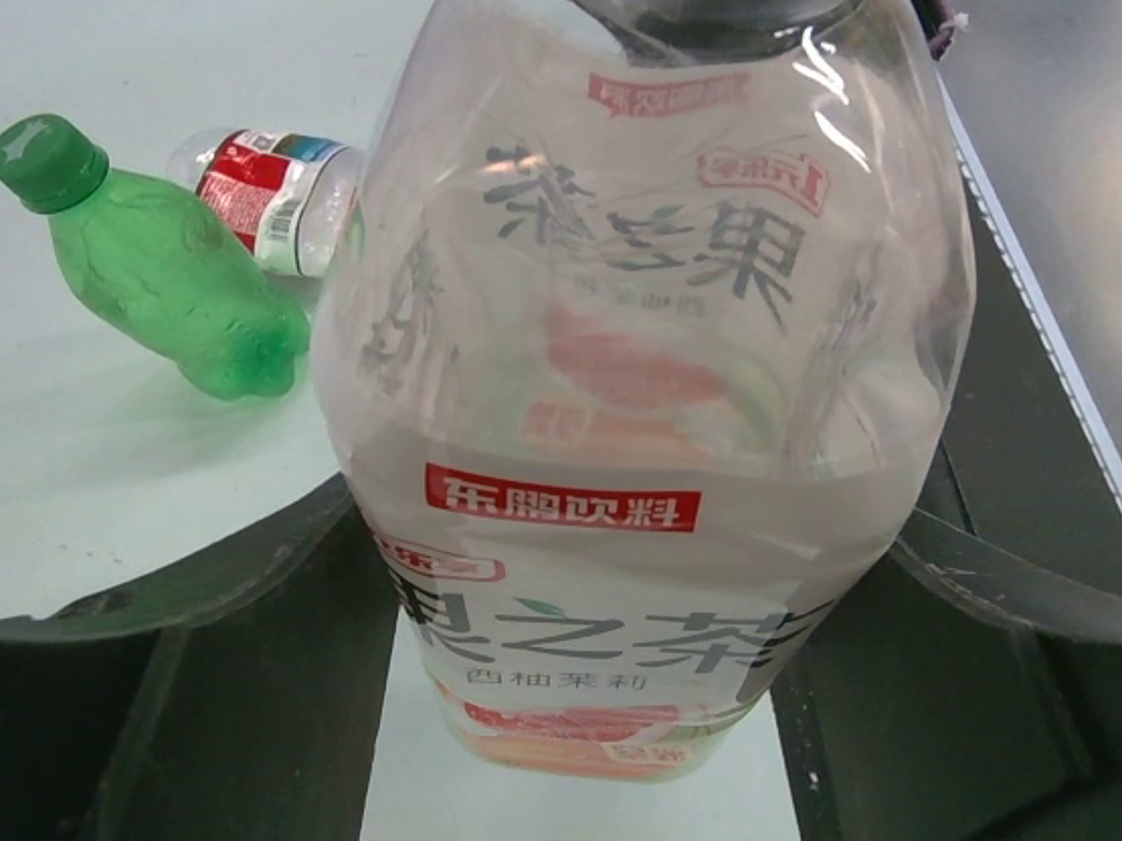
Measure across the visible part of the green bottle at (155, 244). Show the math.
Actual size ≈ 6.0 cm
Edges: (104, 317), (192, 194)
Apparent size = √((192 - 104)² + (317 - 194)²) = 151 px
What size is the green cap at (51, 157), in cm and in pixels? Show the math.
Actual size ≈ 2.9 cm
Edges: (16, 193), (78, 132)
Apparent size = √((78 - 16)² + (193 - 132)²) = 87 px
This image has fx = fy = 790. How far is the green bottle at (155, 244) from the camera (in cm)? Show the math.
Depth = focal length · actual size / apparent size = 790 · 6.0 / 151 = 31.4 cm
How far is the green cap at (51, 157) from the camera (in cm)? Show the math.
Depth = focal length · actual size / apparent size = 790 · 2.9 / 87 = 26.3 cm
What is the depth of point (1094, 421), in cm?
33.1
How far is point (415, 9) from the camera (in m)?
0.521
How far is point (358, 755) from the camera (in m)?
0.115
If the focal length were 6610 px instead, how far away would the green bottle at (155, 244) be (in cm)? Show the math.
Depth = focal length · actual size / apparent size = 6610 · 6.0 / 151 = 262.6 cm
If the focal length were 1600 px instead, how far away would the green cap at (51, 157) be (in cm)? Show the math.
Depth = focal length · actual size / apparent size = 1600 · 2.9 / 87 = 53.3 cm
